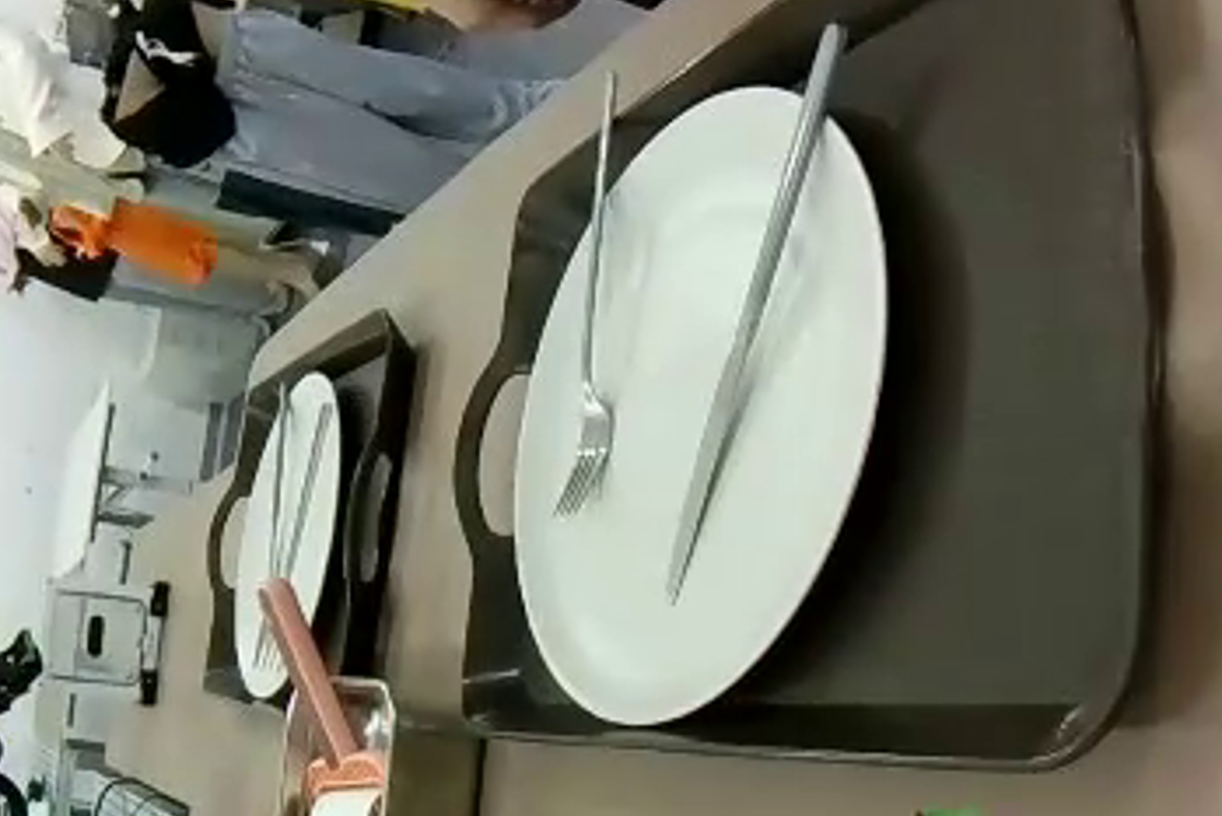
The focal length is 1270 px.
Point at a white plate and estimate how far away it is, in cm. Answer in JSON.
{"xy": [639, 660], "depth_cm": 51.0}
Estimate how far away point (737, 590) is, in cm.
46.1
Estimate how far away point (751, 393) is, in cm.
48.6
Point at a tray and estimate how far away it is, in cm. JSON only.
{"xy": [968, 635], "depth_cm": 36.8}
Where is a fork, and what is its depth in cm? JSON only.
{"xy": [593, 443], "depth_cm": 57.2}
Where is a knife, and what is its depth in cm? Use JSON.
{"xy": [835, 36], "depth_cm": 44.4}
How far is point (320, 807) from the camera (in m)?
0.719
